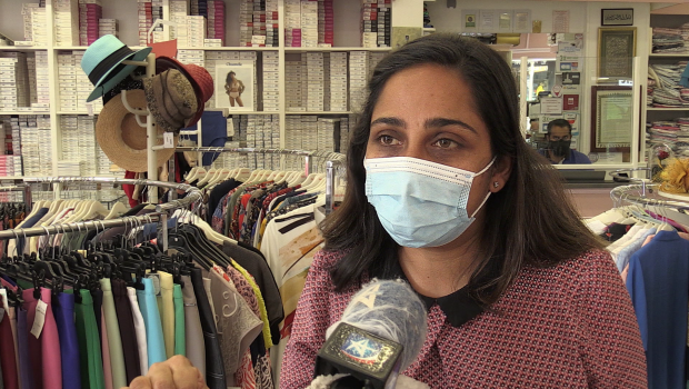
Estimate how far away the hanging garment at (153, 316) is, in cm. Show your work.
Edges: (144, 277), (157, 362)
Actual size ~ 21.5 cm
Apparent size = sqrt((157 - 144)**2 + (362 - 277)**2) = 86 px
Focal length ~ 620 px
Distance from the camera = focal length * actual size / apparent size = 620 * 21.5 / 86 = 155.0 cm
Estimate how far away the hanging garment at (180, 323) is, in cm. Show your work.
Edges: (178, 284), (180, 354)
Actual size ~ 18.4 cm
Apparent size = sqrt((180 - 178)**2 + (354 - 284)**2) = 70 px
Distance from the camera = focal length * actual size / apparent size = 620 * 18.4 / 70 = 163.0 cm
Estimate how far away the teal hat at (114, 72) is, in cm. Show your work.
Edges: (86, 102), (149, 47)
Actual size ~ 36.0 cm
Apparent size = sqrt((149 - 86)**2 + (102 - 47)**2) = 84 px
Distance from the camera = focal length * actual size / apparent size = 620 * 36.0 / 84 = 265.7 cm
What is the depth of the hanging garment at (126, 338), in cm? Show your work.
Edges: (117, 278), (134, 378)
Actual size ~ 25.3 cm
Apparent size = sqrt((134 - 117)**2 + (378 - 278)**2) = 101 px
Distance from the camera = focal length * actual size / apparent size = 620 * 25.3 / 101 = 155.3 cm
